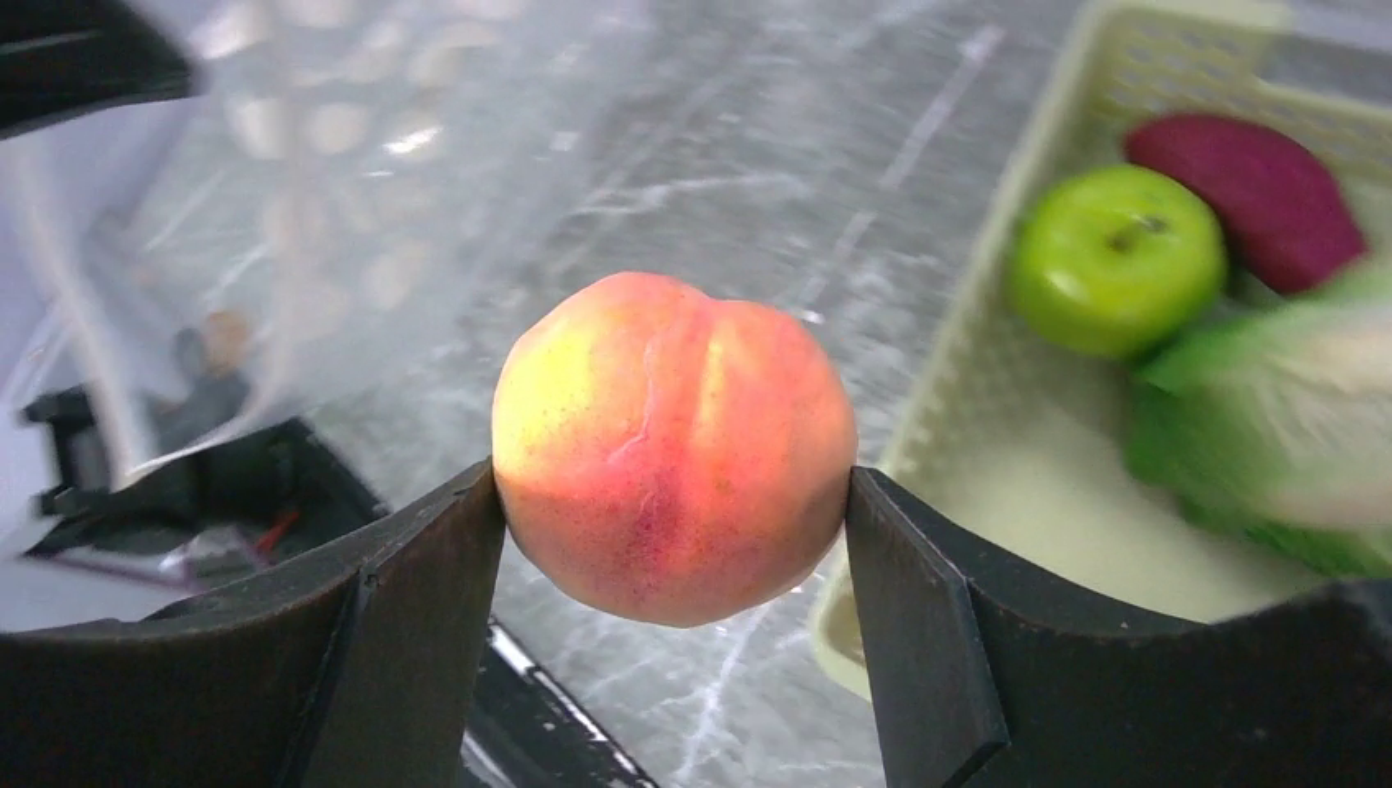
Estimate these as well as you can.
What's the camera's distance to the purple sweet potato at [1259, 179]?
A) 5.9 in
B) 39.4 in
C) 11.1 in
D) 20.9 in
C)
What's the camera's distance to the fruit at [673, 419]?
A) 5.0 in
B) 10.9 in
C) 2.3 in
A)
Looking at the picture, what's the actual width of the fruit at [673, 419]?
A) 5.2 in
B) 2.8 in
B)
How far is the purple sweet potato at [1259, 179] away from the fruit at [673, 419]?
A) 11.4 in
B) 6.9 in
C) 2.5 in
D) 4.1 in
A)
